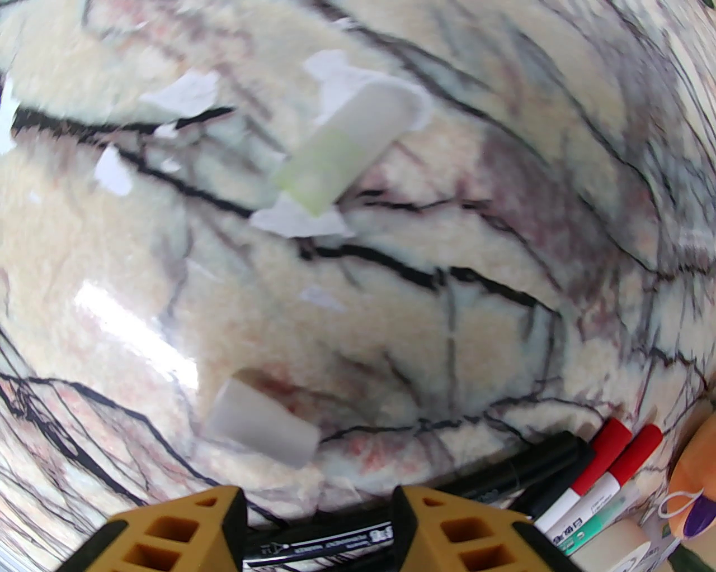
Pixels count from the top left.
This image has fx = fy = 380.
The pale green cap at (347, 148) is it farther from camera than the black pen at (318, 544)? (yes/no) No
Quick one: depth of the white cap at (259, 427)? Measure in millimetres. Approximately 107 mm
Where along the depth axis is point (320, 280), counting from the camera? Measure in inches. Approximately 4.0 in
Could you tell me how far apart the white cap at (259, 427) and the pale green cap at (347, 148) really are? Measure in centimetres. Approximately 8.3 cm
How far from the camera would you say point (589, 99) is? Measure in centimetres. Approximately 9.4 cm
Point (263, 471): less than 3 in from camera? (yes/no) No
